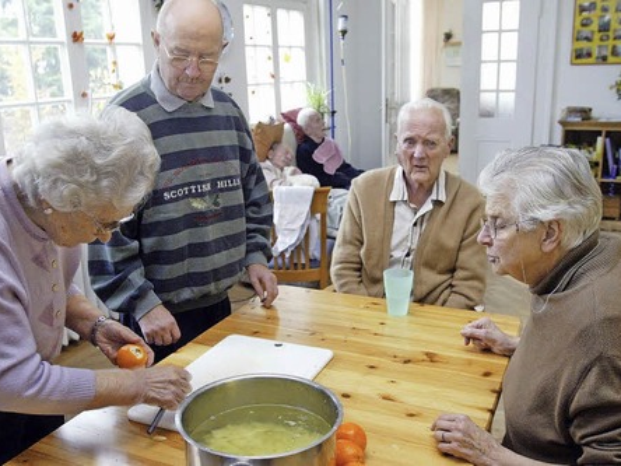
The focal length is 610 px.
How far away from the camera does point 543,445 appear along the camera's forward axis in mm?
1076

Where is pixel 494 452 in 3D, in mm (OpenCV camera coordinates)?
(295, 353, 995)

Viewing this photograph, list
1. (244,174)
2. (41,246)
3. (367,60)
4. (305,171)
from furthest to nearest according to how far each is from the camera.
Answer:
(367,60), (305,171), (244,174), (41,246)

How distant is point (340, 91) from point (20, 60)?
12.6ft

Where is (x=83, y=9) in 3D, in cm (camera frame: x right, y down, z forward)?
(-122, -120, 322)

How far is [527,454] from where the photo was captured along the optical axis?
3.66 ft

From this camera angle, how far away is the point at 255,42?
4.83 metres

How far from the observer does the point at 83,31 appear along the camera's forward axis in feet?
10.4

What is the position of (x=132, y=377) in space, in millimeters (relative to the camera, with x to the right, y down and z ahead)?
(-301, 243, 1018)

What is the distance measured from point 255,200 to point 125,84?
2126mm

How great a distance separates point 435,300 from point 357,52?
17.0 feet

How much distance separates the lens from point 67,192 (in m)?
0.95

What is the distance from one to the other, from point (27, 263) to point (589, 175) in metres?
0.97

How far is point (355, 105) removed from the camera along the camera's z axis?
6612 millimetres

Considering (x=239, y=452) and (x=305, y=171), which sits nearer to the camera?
(x=239, y=452)

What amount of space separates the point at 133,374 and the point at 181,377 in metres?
0.08

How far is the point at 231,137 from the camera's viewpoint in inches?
65.4

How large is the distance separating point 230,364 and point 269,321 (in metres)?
0.29

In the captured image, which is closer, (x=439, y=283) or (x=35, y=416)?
(x=35, y=416)

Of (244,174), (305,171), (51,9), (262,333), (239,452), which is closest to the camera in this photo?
(239,452)

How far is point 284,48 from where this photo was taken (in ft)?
17.5

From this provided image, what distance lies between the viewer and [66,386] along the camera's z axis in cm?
95
